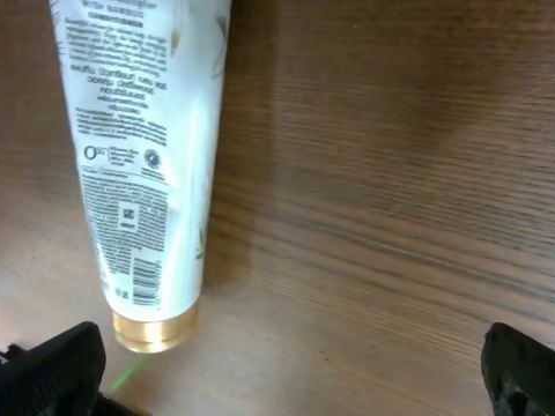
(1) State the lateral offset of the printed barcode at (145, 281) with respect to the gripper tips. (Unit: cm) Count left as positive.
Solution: 6.7
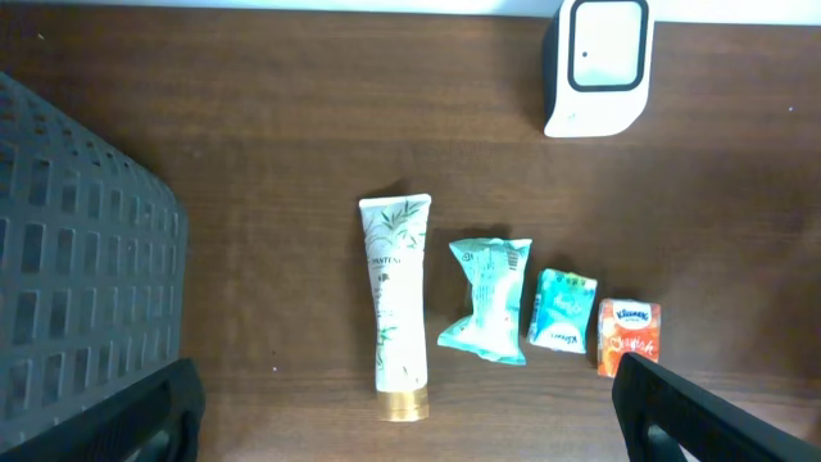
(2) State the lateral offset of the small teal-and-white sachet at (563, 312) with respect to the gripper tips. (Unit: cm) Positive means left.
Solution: -14.6
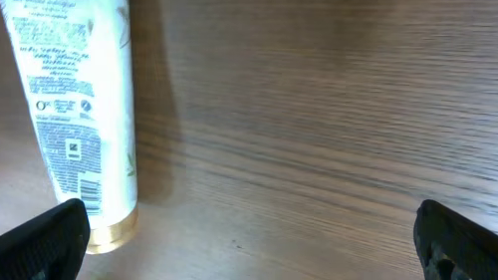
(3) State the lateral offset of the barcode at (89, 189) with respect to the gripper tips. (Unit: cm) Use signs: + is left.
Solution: 9.7
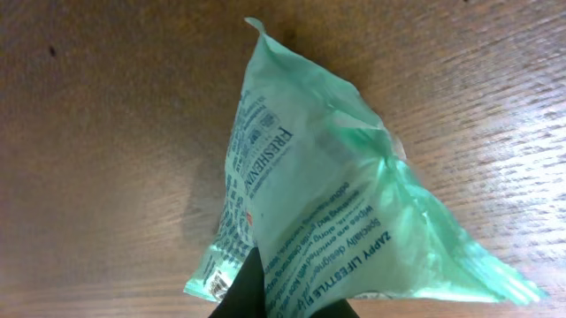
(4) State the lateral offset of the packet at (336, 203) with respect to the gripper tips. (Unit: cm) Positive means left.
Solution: -1.3
